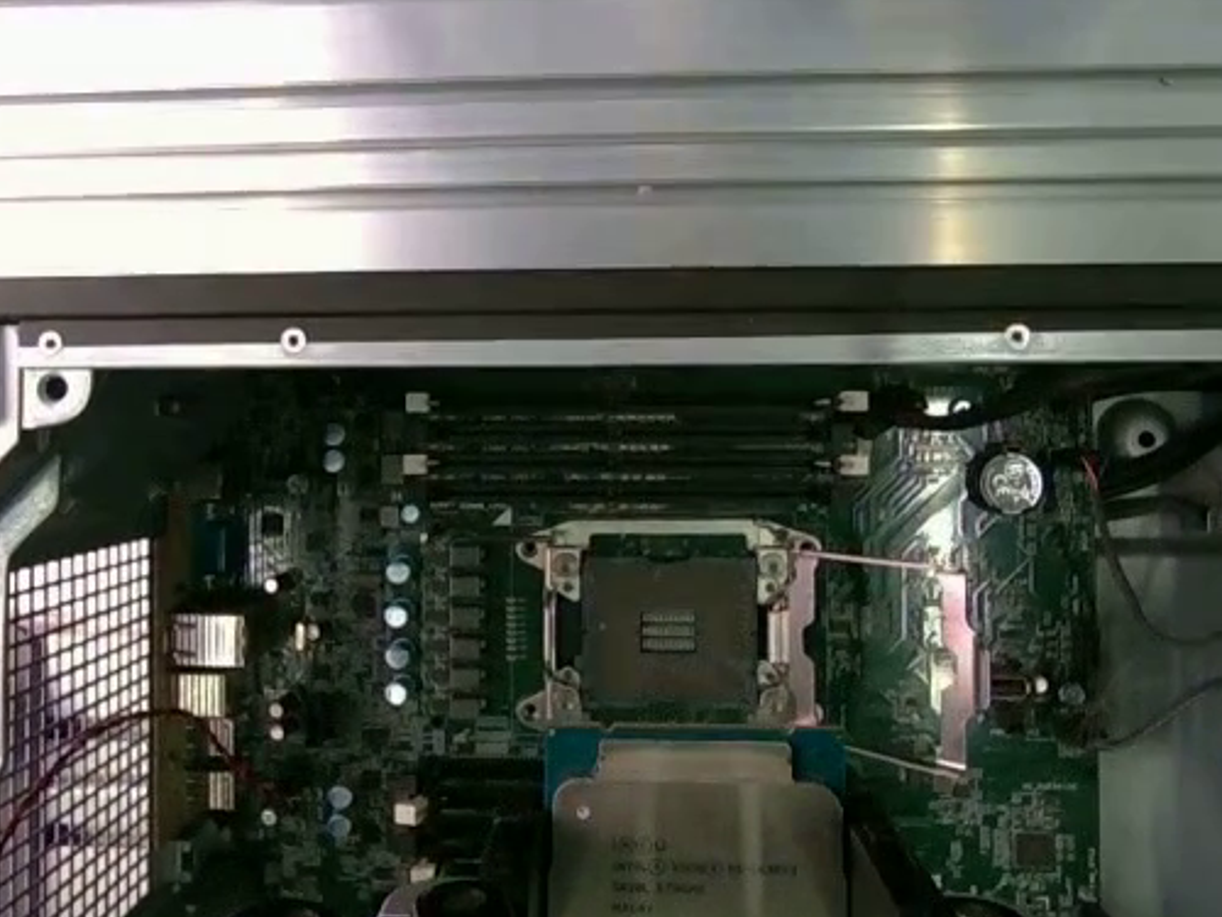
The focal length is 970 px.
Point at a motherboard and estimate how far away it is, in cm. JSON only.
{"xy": [455, 573], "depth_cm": 33.0}
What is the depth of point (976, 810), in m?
0.32
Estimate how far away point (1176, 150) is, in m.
0.34
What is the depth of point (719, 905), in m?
0.13
